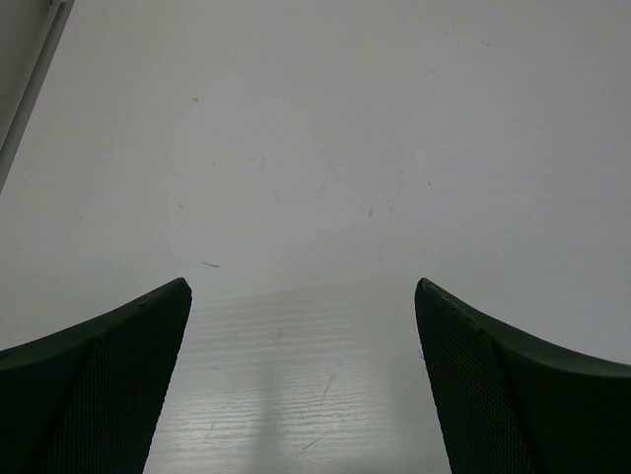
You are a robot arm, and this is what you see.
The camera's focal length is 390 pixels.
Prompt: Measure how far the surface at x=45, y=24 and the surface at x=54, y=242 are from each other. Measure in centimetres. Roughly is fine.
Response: 35 centimetres.

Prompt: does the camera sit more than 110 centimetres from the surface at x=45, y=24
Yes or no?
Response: No.

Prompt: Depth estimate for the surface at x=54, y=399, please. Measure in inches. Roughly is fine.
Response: 3 inches.

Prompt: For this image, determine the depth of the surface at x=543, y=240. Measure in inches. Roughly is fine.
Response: 10 inches.

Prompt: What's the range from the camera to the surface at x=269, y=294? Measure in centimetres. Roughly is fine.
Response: 25 centimetres.

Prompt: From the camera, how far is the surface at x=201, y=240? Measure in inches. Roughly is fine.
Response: 11 inches.

